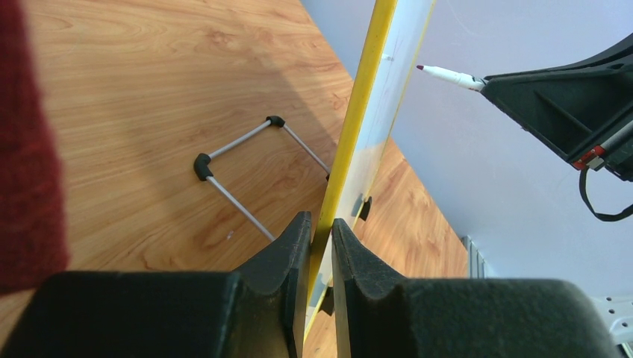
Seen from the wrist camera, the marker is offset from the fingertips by 0.110m right.
